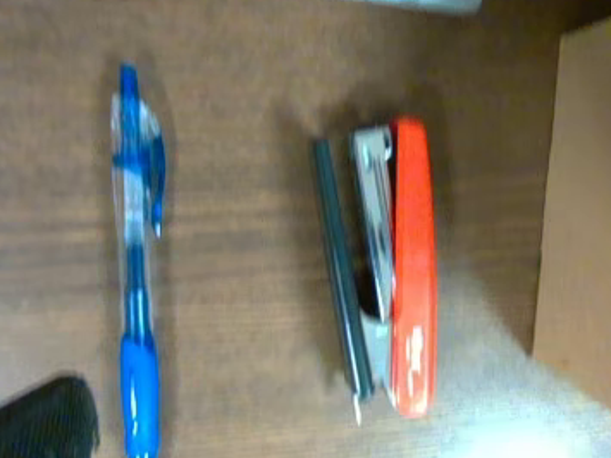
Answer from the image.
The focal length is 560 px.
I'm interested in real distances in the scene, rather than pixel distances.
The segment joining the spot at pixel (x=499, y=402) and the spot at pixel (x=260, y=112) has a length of 6.0 inches.
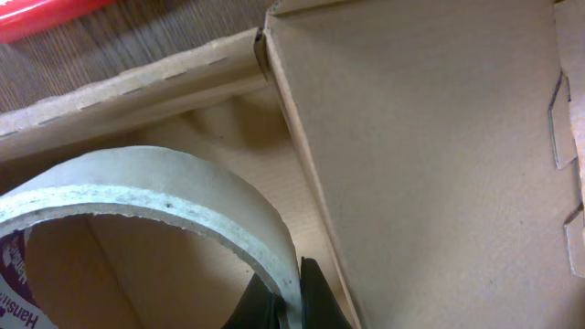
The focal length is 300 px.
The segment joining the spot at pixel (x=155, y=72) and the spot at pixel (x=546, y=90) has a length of 6.0 inches.
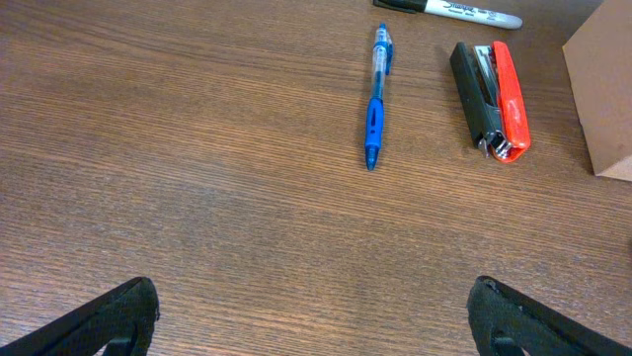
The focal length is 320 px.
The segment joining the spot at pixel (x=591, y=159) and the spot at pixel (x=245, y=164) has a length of 9.7 inches.
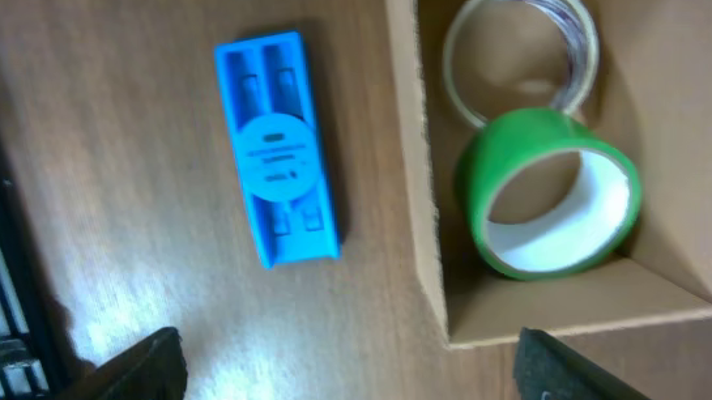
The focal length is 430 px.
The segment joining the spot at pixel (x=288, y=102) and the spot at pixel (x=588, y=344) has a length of 11.1 inches.
